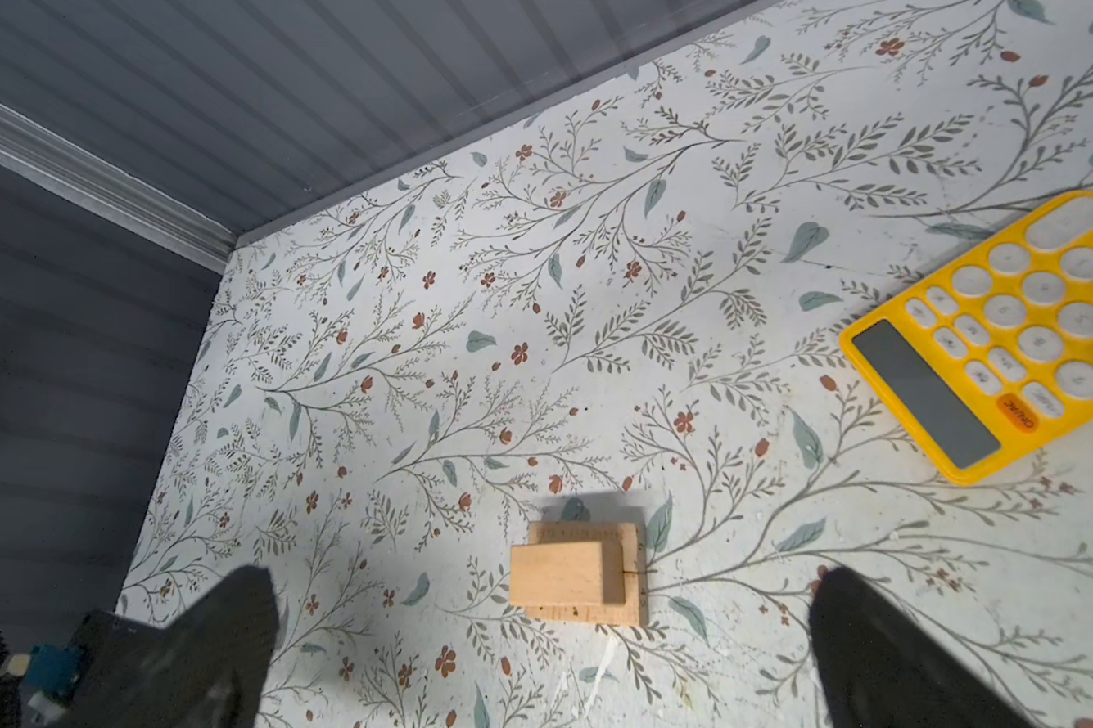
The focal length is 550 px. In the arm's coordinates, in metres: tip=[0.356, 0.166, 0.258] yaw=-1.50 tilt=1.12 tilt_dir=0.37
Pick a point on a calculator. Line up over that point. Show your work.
Calculator: pixel (1077, 306)
Spot straight below the gripper: (798, 635)
Offset right in the image ≈ 0.156 m
Offset up in the image ≈ 0.118 m
Image right, in the arm's axes = (cos(yaw), sin(yaw)) = (cos(-1.50), sin(-1.50)) = (0.071, -0.997)
Image up, in the arm's axes = (-sin(yaw), cos(yaw)) = (0.997, 0.071)
Move = offset right · image right + offset up · image up = 0.156 · (0.071, -0.997) + 0.118 · (0.997, 0.071) = (0.129, -0.147) m
New position = tip + move = (0.356, 0.166) + (0.129, -0.147) = (0.485, 0.019) m
Distance to move = √(0.129² + (-0.147)²) = 0.196 m
Lined up before moving (within 0.02 m)? 0.196 ≥ 0.02, so no
